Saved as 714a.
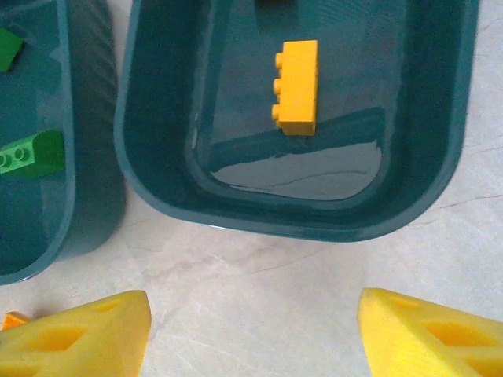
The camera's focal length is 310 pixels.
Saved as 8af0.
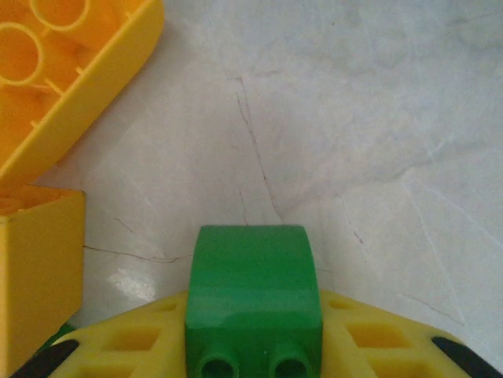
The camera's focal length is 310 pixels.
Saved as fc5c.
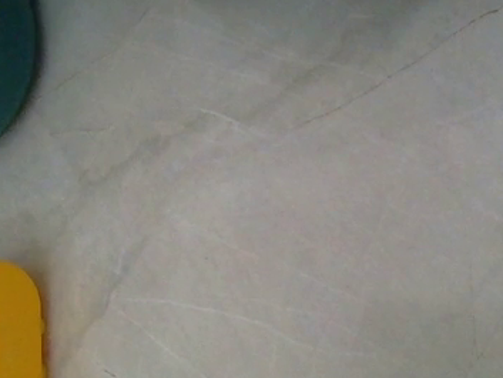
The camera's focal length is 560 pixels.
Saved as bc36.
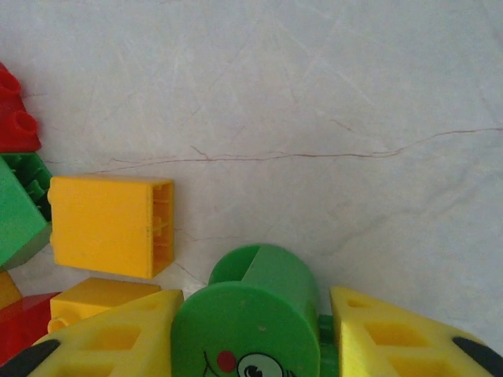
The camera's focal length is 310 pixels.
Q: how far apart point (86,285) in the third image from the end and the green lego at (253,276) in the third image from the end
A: About 59mm.
